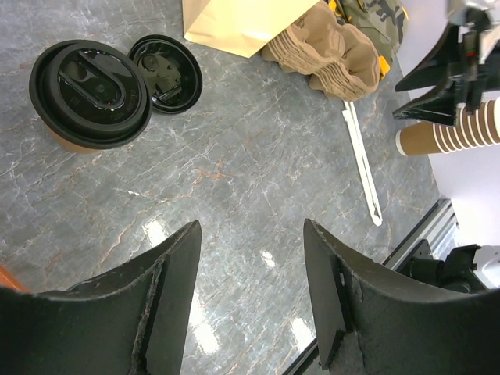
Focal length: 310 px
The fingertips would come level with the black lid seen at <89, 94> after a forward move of five inches.
